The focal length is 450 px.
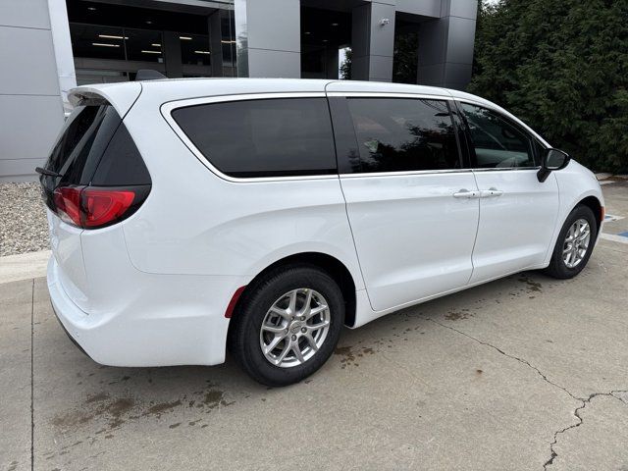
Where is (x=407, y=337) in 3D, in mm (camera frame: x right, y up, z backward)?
(689, -747, -3320)

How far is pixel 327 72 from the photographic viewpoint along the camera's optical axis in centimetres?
2177

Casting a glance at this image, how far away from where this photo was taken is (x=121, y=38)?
15.5 metres

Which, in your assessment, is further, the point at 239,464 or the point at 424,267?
the point at 424,267

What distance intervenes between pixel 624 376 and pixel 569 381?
14.6 inches

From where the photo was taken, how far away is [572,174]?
4.07m

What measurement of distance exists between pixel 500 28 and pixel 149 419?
13.5 m

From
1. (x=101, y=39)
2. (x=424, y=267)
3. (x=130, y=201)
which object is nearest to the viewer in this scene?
(x=130, y=201)

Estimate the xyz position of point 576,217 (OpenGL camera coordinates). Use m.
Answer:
(2.43, 0.17, -4.18)

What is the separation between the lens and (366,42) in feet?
41.7

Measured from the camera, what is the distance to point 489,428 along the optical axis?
2350 millimetres

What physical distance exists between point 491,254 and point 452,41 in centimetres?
1235

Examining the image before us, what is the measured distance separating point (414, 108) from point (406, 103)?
0.08 metres

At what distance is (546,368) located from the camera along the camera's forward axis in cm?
288

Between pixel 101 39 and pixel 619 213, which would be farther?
pixel 101 39

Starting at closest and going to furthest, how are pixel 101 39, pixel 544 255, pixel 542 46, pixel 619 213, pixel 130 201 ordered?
pixel 130 201, pixel 544 255, pixel 619 213, pixel 542 46, pixel 101 39

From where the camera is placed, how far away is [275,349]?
2.70 metres

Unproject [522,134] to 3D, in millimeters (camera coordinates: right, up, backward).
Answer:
(1742, 840, -3771)

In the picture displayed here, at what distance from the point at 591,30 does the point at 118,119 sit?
11107 mm

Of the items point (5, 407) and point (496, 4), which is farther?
point (496, 4)

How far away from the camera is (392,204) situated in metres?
2.85

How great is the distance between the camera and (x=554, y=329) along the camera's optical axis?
134 inches

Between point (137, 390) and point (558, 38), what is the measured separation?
1179 centimetres
